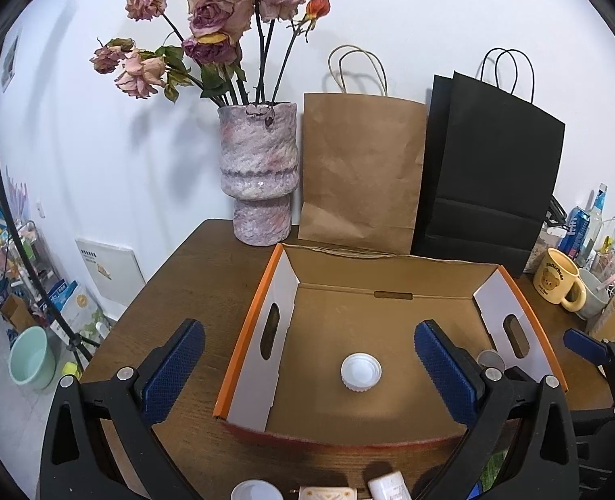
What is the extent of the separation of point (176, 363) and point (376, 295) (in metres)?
0.297

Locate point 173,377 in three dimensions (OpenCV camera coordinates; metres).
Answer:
(-0.049, 0.047, 0.072)

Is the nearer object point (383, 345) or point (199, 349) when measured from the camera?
point (199, 349)

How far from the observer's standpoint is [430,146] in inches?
13.47

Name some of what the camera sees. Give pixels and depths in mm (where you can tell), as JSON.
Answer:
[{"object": "table", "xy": [190, 283], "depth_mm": 344}, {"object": "white cap", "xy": [361, 371], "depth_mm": 221}, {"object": "white lid", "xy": [257, 498]}, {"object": "brown bag", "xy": [361, 174], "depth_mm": 379}, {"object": "vase", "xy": [258, 174], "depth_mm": 344}]

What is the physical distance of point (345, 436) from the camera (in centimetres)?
17.7

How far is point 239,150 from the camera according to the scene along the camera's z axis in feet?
1.070

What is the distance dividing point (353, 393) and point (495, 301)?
239mm

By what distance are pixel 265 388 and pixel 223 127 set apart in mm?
340

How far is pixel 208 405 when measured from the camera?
7.69 inches

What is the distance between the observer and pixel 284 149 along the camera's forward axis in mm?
347

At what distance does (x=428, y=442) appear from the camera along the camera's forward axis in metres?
0.118

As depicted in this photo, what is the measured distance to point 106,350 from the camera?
0.221 m

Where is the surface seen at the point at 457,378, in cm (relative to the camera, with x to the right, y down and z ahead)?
(5.0, 4.3, 6.4)

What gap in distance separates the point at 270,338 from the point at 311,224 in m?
0.251

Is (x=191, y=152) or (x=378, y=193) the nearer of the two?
(x=378, y=193)

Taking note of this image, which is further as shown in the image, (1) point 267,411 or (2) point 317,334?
(2) point 317,334

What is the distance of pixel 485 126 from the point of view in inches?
10.26
